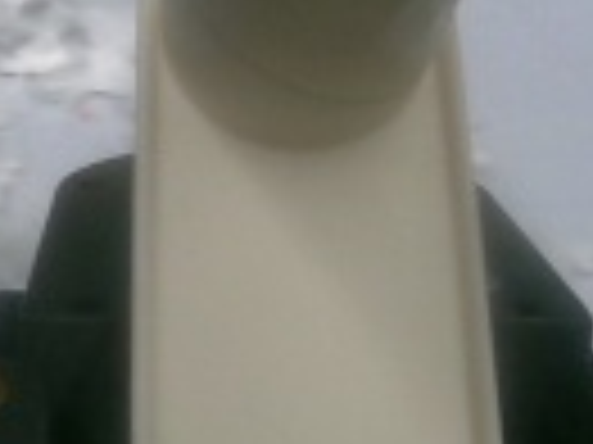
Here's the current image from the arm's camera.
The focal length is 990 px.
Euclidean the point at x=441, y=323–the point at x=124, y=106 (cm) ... 21.5
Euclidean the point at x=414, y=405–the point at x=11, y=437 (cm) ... 3.1
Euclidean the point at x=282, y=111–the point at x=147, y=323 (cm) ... 2.3
